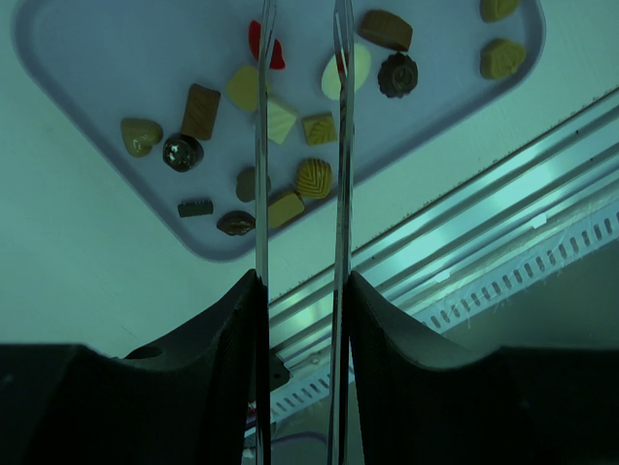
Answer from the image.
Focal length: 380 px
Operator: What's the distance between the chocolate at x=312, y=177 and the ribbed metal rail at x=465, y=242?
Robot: 15.5cm
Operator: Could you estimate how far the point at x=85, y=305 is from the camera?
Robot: 34.4cm
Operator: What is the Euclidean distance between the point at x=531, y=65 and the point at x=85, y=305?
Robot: 41.1cm
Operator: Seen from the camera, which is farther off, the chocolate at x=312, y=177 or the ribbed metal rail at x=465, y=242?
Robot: The ribbed metal rail
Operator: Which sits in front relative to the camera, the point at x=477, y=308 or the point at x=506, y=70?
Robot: The point at x=506, y=70
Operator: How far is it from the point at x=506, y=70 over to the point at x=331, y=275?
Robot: 20.8cm
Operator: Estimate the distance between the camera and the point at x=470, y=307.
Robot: 36.8cm
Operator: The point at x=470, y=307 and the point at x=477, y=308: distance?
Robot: 0.7cm
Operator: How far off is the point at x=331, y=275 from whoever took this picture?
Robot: 34.6cm
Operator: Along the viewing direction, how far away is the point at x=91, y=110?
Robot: 27.1cm
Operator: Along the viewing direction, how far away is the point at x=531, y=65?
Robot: 26.6cm
